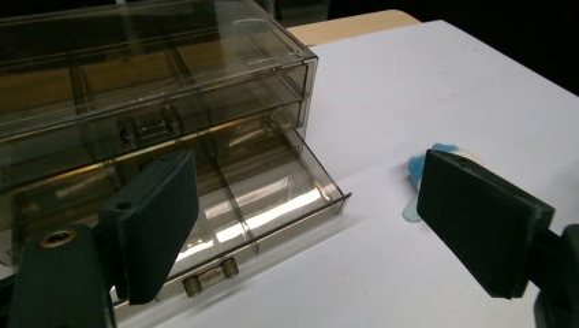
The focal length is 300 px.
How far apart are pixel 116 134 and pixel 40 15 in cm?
13.9

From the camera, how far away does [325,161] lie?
0.928ft

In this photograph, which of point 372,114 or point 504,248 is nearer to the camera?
point 504,248

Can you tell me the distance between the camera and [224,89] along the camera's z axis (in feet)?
0.613

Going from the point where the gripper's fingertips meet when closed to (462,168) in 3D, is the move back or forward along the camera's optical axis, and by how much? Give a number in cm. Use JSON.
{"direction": "back", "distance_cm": 3.0}

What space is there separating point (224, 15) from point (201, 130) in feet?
0.381

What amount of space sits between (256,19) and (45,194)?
0.631 ft

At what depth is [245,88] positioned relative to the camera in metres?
0.194

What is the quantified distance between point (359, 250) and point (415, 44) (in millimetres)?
359

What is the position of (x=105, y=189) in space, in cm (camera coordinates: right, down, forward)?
(-12.1, 1.6, 19.4)

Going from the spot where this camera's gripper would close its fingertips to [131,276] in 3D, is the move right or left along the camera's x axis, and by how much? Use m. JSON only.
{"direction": "left", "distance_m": 0.046}

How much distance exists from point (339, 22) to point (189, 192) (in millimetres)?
514

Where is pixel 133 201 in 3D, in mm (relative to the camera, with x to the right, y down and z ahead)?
(-37, 9, 70)

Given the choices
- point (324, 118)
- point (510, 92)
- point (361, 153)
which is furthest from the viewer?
point (510, 92)

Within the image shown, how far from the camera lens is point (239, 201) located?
0.806ft

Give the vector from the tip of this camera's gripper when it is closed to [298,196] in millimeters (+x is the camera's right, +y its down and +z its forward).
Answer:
(-2, 20, 141)

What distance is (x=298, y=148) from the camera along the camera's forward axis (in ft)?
0.884

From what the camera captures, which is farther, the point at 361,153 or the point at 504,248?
the point at 361,153

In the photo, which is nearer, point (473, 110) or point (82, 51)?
point (82, 51)

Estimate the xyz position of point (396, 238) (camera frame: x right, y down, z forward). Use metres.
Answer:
(0.086, 0.059, 0.237)

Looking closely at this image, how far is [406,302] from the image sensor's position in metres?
0.206

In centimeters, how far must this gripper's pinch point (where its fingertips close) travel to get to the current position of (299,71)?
11.8

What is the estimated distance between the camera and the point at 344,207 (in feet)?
0.784

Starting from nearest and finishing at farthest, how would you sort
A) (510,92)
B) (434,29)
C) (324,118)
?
(324,118)
(510,92)
(434,29)

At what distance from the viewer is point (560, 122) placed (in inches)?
13.91

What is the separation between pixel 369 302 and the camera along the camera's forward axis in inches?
8.04
